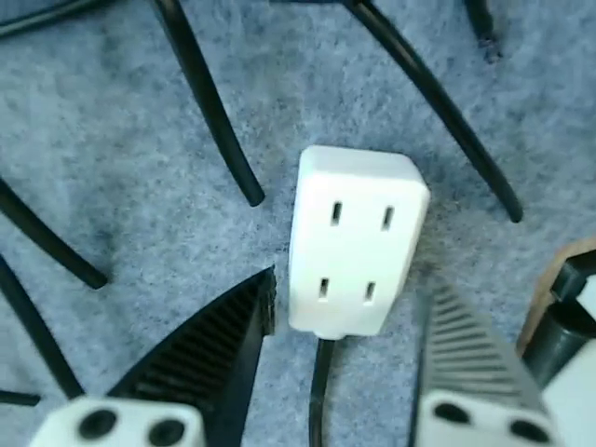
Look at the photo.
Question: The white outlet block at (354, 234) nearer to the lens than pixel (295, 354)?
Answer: Yes.

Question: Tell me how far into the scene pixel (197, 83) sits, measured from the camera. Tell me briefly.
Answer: Around 4.0 inches.

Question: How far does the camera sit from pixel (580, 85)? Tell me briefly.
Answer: The depth is 4.4 inches.

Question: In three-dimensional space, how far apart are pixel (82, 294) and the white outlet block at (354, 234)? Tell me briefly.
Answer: About 3.7 inches apart.

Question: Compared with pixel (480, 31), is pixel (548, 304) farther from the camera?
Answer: Yes.

